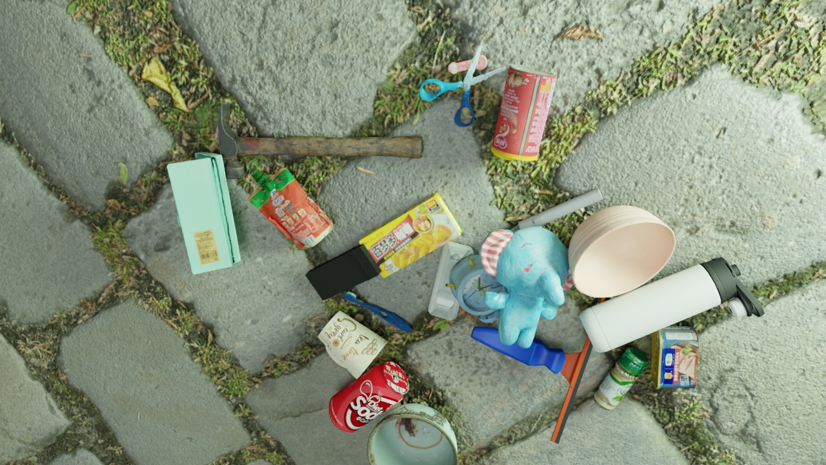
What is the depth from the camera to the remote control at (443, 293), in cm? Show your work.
Edges: (459, 243), (440, 318)
True size parallel to the image plane ~ 12.5 cm
Size in pixels = sqrt((459 - 440)**2 + (318 - 243)**2) = 77 px
Focal length ~ 590 px
Depth = focal length * true size / size in pixels = 590 * 12.5 / 77 = 95.8 cm
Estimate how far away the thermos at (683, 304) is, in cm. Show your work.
Edges: (582, 323), (744, 285)
True size parallel to the image plane ~ 24.3 cm
Size in pixels = sqrt((744 - 582)**2 + (323 - 285)**2) = 166 px
Depth = focal length * true size / size in pixels = 590 * 24.3 / 166 = 86.4 cm
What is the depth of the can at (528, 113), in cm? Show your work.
Edges: (533, 69), (511, 160)
True size parallel to the image plane ~ 13.0 cm
Size in pixels = sqrt((533 - 511)**2 + (160 - 69)**2) = 94 px
Depth = focal length * true size / size in pixels = 590 * 13.0 / 94 = 81.6 cm
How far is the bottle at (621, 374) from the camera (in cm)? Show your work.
Edges: (641, 351), (601, 406)
True size parallel to the image plane ~ 11.0 cm
Size in pixels = sqrt((641 - 601)**2 + (406 - 351)**2) = 68 px
Depth = focal length * true size / size in pixels = 590 * 11.0 / 68 = 95.4 cm
